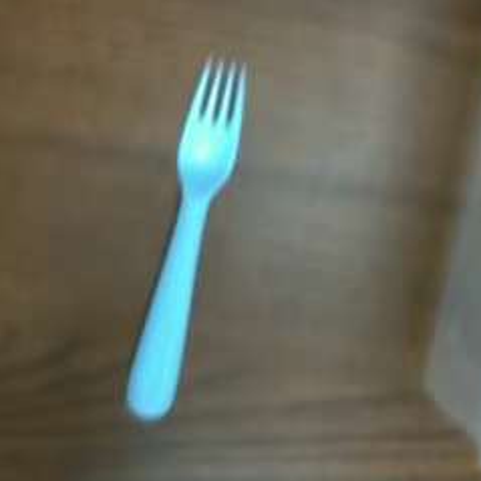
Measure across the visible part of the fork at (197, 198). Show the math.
Actual span ≈ 16.7 cm
Opposite edges: (150, 420), (227, 62)
Span in the image = √((227 − 150)² + (420 − 62)²) = 366 px
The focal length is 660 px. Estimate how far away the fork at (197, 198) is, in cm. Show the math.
Distance from the camera = focal length × actual span / span in the image = 660 × 16.7 / 366 = 30.1 cm
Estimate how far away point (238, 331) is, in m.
0.304
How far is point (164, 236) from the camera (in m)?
0.300
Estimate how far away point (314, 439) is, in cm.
30.7
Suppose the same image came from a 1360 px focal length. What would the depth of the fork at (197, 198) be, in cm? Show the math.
Distance from the camera = focal length × actual span / span in the image = 1360 × 16.7 / 366 = 62.1 cm
